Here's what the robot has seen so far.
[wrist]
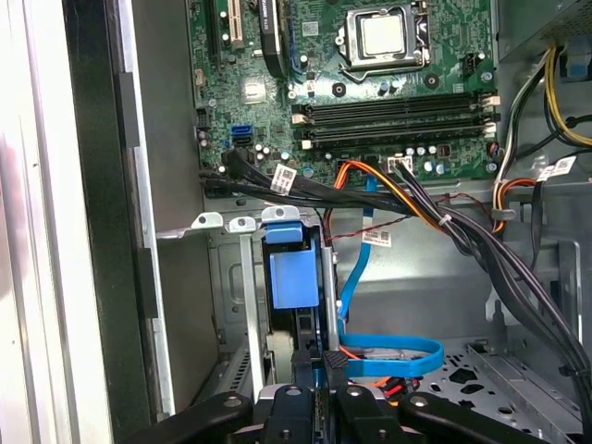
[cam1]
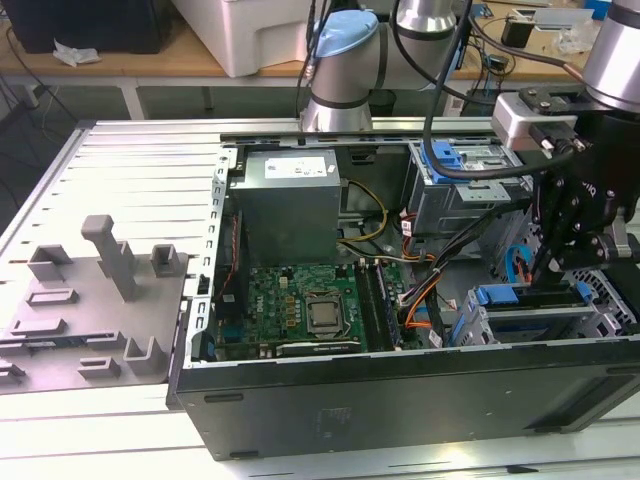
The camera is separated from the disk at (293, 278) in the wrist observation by 170 mm.
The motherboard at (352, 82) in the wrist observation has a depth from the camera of 299 mm.
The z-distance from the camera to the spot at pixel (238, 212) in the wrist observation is 321 mm.
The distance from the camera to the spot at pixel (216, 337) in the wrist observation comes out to 321 mm.
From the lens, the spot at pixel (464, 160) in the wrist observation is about 299 mm away.
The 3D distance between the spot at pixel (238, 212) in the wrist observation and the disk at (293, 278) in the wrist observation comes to 163 mm.
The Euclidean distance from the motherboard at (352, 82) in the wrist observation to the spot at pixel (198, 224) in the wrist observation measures 198 mm.
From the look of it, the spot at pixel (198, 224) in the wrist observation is 169 mm from the camera.
